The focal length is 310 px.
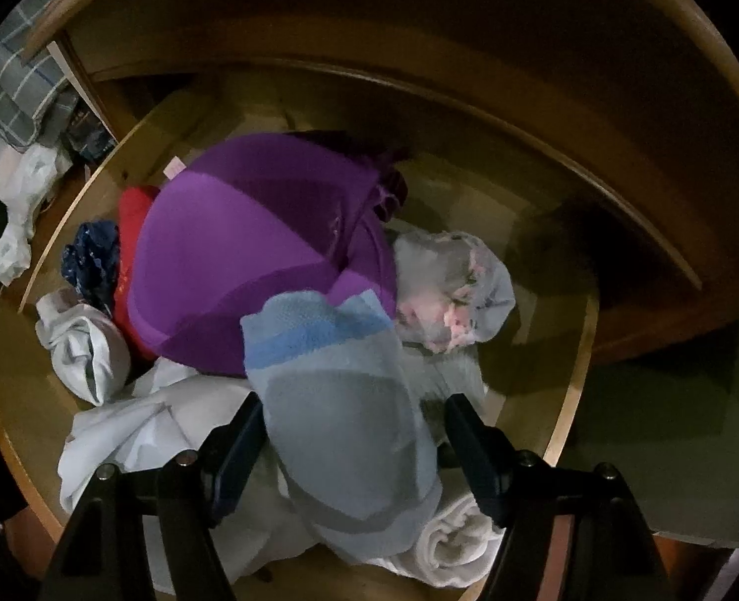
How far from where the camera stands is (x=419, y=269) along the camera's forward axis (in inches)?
5.07

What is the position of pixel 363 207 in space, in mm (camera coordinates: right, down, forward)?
(-3, -43, 135)

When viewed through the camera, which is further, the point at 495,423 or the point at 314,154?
the point at 495,423

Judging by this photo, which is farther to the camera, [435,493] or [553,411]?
[553,411]

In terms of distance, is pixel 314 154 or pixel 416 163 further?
pixel 416 163

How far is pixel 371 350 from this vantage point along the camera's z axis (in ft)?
0.320

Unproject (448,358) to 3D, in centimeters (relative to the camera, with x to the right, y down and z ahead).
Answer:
(3.9, 2.8, 14.4)

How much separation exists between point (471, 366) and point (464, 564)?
0.100 metres

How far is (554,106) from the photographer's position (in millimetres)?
58

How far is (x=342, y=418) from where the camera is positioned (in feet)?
0.288

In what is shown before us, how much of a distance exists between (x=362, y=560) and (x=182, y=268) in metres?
0.132

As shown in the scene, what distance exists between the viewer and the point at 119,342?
5.06 inches

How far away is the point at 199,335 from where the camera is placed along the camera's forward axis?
10.8 cm

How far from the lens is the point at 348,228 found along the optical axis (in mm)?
130

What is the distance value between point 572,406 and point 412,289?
10.2cm

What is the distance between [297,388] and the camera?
0.294 ft

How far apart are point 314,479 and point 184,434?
0.058 metres
